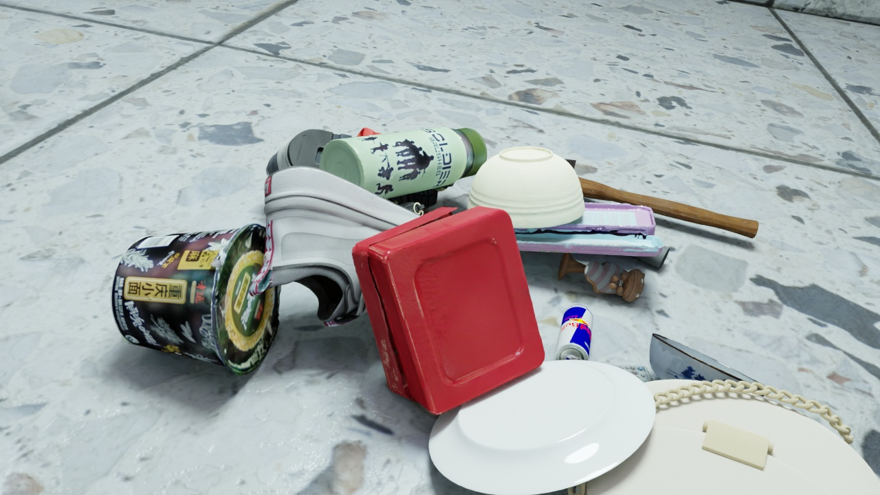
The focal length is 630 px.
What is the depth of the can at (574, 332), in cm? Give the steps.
Edge pixels: (579, 305), (571, 359)
True size across the view ≈ 5.6 cm
Size in pixels = sqrt((579 - 571)^2 + (359 - 305)^2) = 55 px
Distance from the camera = focal length * true size / size in pixels = 630 * 5.6 / 55 = 64.1 cm
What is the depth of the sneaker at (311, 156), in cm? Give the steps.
Edge pixels: (272, 155), (437, 199)
True size across the view ≈ 22.3 cm
Size in pixels = sqrt((437 - 272)^2 + (199 - 155)^2) = 171 px
Distance from the camera = focal length * true size / size in pixels = 630 * 22.3 / 171 = 82.2 cm
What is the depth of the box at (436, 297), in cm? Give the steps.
Edge pixels: (424, 214), (475, 398)
True size across the view ≈ 17.1 cm
Size in pixels = sqrt((475 - 424)^2 + (398 - 214)^2) = 191 px
Distance from the camera = focal length * true size / size in pixels = 630 * 17.1 / 191 = 56.4 cm
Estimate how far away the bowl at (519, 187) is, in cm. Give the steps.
Edge pixels: (468, 194), (583, 194)
True size across the view ≈ 14.6 cm
Size in pixels = 583 - 468 = 115 px
Distance from the camera = focal length * true size / size in pixels = 630 * 14.6 / 115 = 80.0 cm
